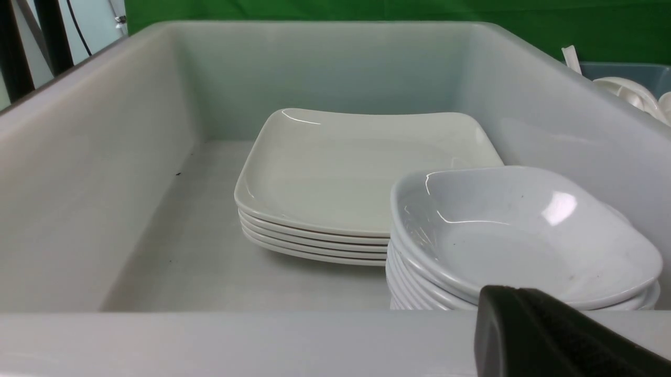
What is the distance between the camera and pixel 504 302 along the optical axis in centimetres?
10.3

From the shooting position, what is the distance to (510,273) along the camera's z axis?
0.842ft

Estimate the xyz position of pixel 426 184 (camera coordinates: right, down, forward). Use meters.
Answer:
(0.053, -0.006, 0.283)

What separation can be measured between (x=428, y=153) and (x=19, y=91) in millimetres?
782

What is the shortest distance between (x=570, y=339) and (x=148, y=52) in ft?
1.518

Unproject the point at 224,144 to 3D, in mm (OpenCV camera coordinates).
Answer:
(-142, -63, 594)

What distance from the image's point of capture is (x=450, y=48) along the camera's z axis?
0.558 metres

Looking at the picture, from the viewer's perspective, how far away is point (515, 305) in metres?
0.103

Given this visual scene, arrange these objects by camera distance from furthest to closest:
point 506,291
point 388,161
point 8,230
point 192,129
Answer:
1. point 192,129
2. point 388,161
3. point 8,230
4. point 506,291

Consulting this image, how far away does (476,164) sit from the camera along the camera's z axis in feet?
1.534

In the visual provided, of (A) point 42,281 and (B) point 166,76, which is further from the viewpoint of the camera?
(B) point 166,76

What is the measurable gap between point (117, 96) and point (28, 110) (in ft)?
0.344

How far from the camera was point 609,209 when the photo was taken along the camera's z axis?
270 mm

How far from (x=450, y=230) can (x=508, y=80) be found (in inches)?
9.88

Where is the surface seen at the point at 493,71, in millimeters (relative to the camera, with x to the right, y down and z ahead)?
(165, -131, 504)

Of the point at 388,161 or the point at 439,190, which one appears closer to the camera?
the point at 439,190

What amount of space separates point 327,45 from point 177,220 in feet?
0.872

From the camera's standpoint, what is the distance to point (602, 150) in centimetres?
31.9

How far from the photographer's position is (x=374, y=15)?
1.937 ft

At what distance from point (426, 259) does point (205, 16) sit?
485 mm

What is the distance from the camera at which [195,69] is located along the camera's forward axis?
0.562 metres

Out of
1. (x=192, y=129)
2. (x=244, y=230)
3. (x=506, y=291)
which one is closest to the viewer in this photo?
(x=506, y=291)
